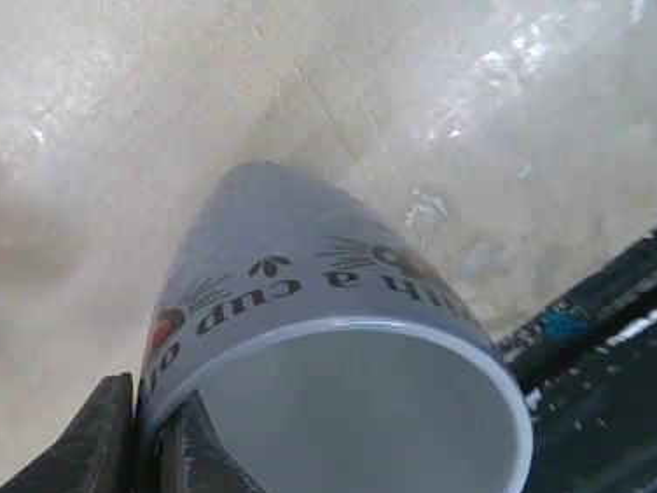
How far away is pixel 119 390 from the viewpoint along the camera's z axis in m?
0.13

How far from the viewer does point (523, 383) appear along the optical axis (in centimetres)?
27.4

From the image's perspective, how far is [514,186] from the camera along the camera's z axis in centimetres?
24.5

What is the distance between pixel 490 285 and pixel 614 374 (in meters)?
0.05

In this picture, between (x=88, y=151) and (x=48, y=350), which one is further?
(x=48, y=350)

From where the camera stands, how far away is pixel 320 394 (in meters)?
0.17

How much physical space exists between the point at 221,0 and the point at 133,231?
7.7 cm

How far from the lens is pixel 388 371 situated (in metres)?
0.17

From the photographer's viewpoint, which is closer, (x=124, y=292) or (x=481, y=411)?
(x=481, y=411)

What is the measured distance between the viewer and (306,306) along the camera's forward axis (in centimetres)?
11.9

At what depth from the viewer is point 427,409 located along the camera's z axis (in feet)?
0.51

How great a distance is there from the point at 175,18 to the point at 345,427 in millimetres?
124

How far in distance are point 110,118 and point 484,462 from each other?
146 millimetres

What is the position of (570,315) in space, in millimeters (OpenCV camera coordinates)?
(78, 23, 265)

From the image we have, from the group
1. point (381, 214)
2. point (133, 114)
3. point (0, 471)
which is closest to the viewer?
point (133, 114)

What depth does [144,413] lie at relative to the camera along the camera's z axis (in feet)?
0.39

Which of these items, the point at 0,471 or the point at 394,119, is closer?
the point at 394,119

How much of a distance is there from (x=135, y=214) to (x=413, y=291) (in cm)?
13.2

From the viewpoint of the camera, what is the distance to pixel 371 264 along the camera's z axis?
5.23 inches

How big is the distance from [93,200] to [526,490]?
0.610 feet

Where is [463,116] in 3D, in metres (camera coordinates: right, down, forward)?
(0.039, -0.038, 0.235)

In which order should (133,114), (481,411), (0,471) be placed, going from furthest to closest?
(0,471) > (133,114) > (481,411)

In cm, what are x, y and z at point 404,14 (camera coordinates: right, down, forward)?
(2.0, -6.5, 22.1)
